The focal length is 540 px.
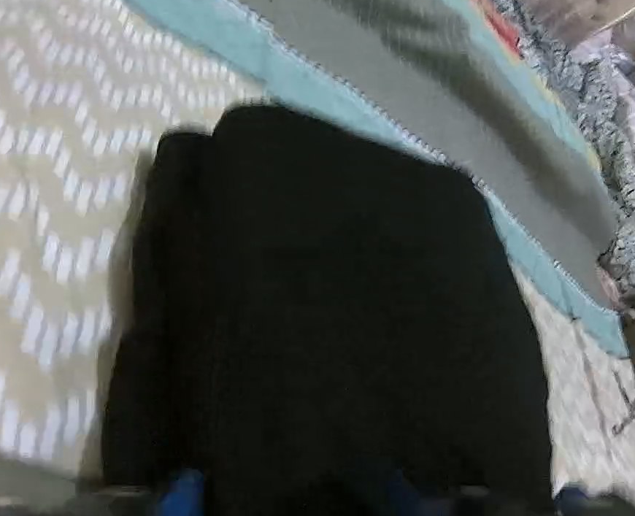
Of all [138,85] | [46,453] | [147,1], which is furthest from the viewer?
[147,1]

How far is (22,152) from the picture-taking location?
6.96 inches

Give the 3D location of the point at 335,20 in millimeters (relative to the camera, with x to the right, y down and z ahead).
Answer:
(17, -220, 468)

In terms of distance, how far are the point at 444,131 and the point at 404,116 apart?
0.07 meters

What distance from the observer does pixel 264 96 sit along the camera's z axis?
1.083ft

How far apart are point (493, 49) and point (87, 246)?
55.7 centimetres

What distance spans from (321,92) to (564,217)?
1.539 ft

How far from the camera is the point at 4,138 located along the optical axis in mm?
173

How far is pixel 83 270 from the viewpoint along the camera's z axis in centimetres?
17.3

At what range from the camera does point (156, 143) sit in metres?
0.23

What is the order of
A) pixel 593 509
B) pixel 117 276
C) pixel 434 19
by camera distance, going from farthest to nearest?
pixel 434 19 > pixel 117 276 > pixel 593 509

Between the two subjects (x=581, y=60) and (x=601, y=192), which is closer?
(x=601, y=192)

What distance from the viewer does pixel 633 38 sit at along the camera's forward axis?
1.15m

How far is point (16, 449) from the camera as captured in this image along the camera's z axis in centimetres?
12.6

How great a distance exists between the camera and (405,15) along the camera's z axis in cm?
50.7

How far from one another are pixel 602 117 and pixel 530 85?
0.47m

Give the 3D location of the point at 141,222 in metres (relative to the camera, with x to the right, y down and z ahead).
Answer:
(-0.065, -0.014, 0.195)

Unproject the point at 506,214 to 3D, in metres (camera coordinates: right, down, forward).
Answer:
(0.193, -0.048, 0.532)

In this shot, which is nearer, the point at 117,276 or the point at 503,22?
the point at 117,276

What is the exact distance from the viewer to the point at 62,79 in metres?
0.21

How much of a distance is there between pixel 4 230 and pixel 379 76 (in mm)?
394

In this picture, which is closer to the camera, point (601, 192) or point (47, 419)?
point (47, 419)

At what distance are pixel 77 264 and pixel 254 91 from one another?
0.615 feet
